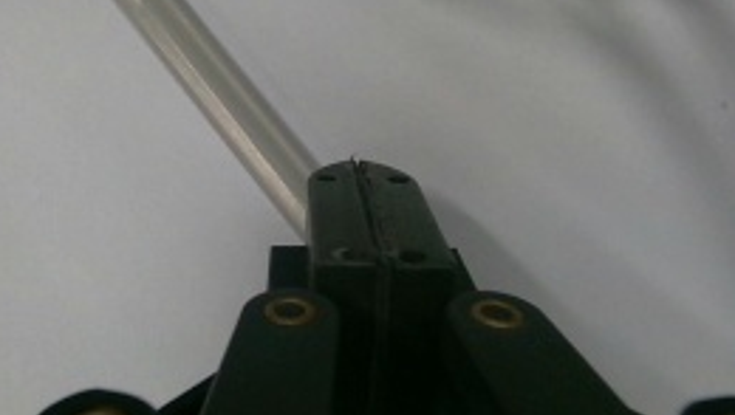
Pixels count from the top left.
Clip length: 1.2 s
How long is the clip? The clip is 1.2 s long.
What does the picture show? A black two-jaw gripper is in front of a pale surface, with a shiny greyish rod running from its tip toward the upper left.
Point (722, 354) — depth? 119 millimeters
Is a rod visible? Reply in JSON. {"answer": "yes"}
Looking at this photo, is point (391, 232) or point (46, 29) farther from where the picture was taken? Point (46, 29)
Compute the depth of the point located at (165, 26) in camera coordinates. 124 millimeters
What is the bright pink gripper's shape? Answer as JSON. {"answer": "The gripper is black, not bright pink; it has two jaws with rounded tips."}
